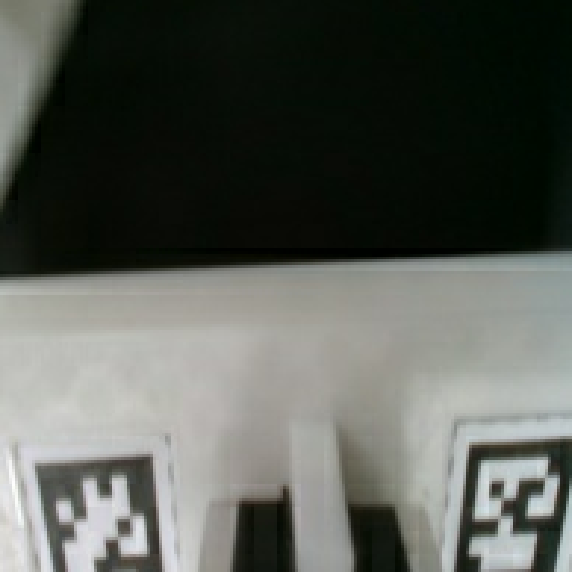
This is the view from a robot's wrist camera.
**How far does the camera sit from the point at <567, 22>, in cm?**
9.1 cm

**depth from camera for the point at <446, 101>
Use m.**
0.093 m

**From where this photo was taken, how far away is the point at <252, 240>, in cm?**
9.6 cm

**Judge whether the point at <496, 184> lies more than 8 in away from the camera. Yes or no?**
no

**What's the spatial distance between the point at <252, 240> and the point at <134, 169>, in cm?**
2.4 cm

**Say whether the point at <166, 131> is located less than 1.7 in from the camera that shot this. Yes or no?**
no

